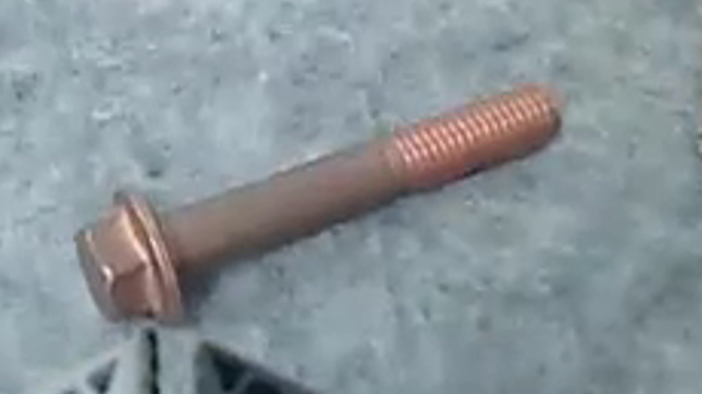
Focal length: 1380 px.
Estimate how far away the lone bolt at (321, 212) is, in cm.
20.1
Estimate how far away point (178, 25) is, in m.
0.21
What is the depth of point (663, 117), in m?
0.21
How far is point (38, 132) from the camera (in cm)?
20.3
